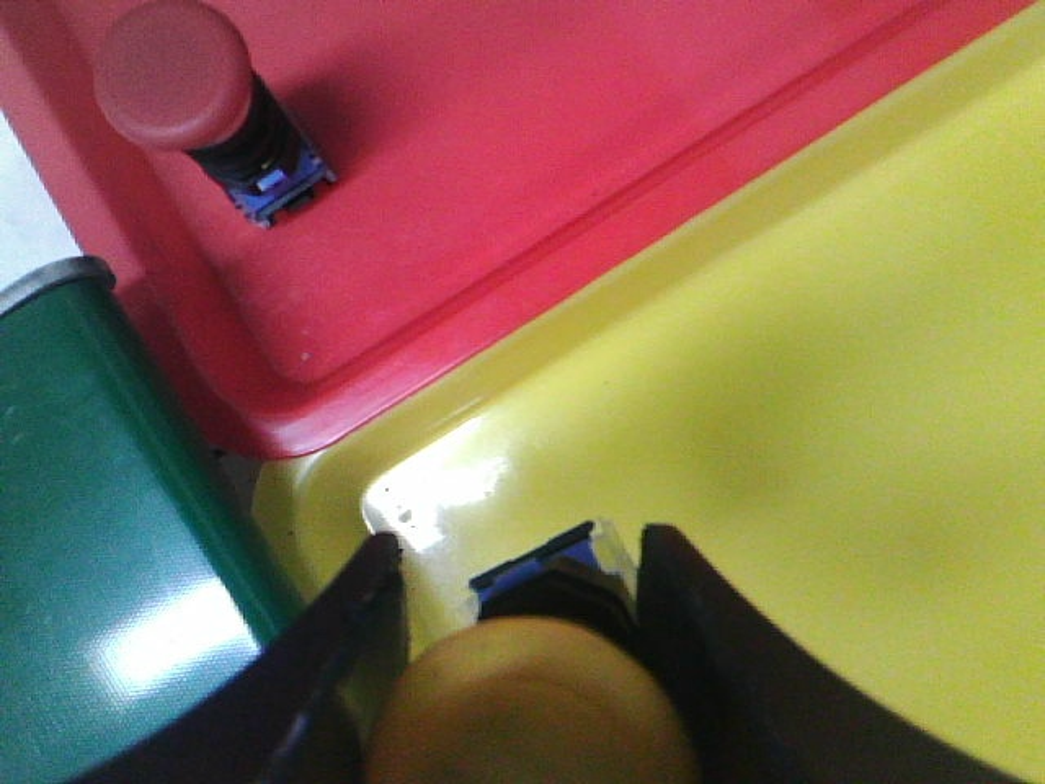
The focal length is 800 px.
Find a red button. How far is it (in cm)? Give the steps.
Location: (172, 66)
Endpoints: (95, 75), (252, 75)
Apparent size = 252 − 95 = 157 px
Physical size ≈ 3.8 cm
Depth = focal length × physical size ÷ apparent size = 800 × 3.8 ÷ 157 = 19.4 cm
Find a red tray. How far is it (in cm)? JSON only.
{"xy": [513, 146], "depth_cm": 26.8}
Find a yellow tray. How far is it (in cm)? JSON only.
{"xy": [804, 383], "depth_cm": 25.7}
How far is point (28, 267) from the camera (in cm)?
26.9
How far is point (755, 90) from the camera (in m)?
0.263
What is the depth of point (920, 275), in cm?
25.7
